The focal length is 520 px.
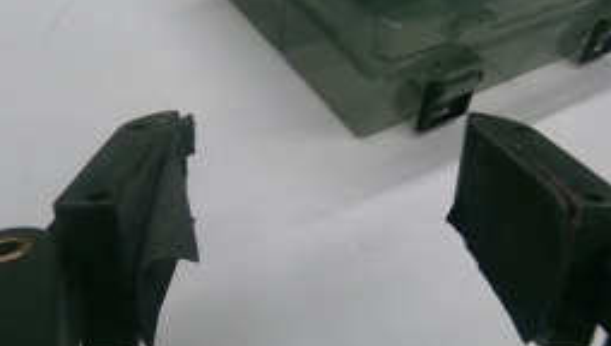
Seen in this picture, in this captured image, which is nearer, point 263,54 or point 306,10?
point 306,10

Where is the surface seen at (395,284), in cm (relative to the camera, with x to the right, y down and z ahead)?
(3.1, 3.8, 17.7)

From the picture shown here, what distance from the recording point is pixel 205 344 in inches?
6.05

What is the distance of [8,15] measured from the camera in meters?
0.24

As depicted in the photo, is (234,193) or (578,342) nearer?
(578,342)

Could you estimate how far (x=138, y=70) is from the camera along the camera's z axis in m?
0.23

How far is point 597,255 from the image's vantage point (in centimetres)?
8.0

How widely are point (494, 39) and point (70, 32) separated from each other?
0.611 ft

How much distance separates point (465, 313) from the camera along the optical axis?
0.570 ft

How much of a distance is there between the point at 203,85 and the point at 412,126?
9.3cm

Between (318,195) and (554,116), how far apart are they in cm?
13.0

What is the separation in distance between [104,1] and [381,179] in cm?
16.3

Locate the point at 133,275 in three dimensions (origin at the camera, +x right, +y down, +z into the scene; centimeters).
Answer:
(-2.7, 1.6, 8.1)

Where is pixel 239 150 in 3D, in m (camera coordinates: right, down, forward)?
(-0.026, -0.009, 0.206)

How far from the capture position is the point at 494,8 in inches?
8.01

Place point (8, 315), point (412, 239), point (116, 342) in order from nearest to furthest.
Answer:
point (8, 315) < point (116, 342) < point (412, 239)

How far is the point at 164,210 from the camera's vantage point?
3.77 inches

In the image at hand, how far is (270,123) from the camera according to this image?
21.8 centimetres

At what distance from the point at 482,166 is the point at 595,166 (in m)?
0.16

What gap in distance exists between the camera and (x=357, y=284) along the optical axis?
175mm

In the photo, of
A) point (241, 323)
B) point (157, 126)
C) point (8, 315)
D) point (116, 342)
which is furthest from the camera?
point (241, 323)

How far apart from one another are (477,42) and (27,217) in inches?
7.09

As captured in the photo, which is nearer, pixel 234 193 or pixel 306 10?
pixel 234 193
